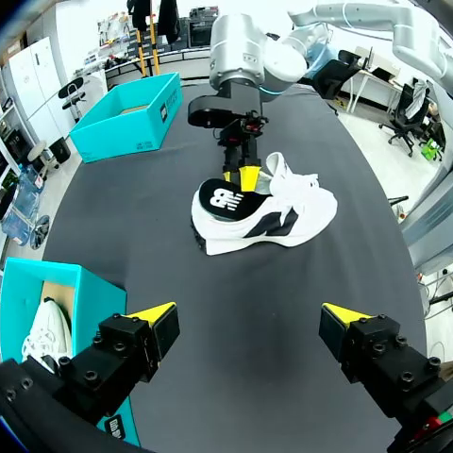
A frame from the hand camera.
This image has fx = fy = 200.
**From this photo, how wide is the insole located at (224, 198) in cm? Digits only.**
5.5

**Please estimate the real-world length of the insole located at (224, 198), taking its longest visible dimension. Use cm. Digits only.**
9.5

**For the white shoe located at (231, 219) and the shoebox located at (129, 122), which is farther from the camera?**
shoebox

